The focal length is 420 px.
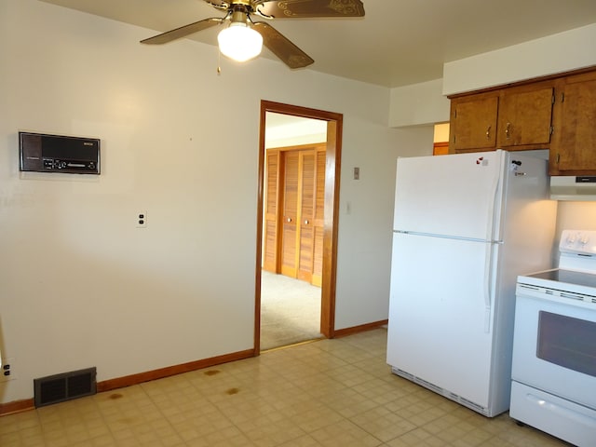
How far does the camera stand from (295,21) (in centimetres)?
263

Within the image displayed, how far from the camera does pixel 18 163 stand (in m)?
2.47

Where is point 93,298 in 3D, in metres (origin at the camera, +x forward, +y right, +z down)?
(2.78, -1.36, 0.50)

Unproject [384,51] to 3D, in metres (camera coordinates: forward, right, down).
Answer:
(3.15, 0.65, -1.30)

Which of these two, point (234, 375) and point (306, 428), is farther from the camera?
point (234, 375)

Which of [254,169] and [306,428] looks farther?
[254,169]

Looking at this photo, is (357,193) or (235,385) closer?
(235,385)

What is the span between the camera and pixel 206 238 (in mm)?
3221

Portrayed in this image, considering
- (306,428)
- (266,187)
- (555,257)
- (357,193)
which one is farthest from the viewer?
(266,187)

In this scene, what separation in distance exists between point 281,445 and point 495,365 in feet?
4.61

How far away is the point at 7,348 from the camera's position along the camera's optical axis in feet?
8.25

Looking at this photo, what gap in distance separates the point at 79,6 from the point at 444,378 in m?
3.34

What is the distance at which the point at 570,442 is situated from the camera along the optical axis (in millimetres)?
2344

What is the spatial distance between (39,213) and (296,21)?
199cm

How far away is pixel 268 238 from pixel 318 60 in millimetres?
4003

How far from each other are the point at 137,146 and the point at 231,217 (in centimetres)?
88

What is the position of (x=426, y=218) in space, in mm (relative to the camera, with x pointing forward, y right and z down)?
(2941, 907, -36)

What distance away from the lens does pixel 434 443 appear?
93.3 inches

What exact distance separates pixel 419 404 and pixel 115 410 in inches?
77.1

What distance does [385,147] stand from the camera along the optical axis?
4312 mm

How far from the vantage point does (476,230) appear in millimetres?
2635

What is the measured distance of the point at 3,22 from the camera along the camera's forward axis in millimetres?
2398

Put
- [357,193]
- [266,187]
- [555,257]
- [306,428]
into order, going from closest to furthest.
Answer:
[306,428] → [555,257] → [357,193] → [266,187]
